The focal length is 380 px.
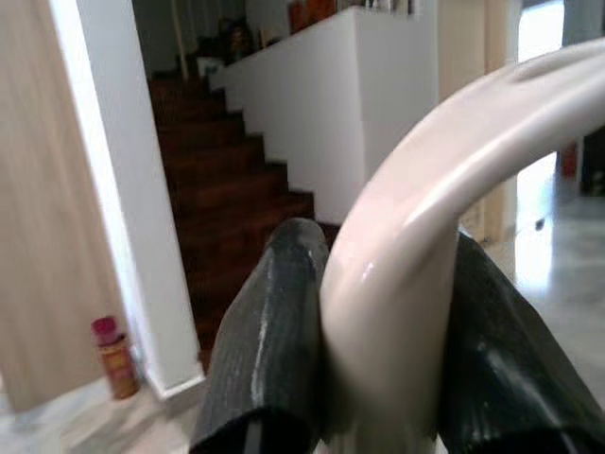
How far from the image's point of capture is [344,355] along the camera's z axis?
62 mm

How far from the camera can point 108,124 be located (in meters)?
1.016

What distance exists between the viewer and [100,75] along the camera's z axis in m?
1.001

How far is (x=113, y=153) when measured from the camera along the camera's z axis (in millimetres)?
1027

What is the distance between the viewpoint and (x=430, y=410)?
2.50 inches

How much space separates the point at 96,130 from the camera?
1065 millimetres

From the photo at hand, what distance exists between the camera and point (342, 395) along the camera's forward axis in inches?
2.45

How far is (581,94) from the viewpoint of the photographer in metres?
0.078

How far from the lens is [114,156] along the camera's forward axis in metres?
1.027
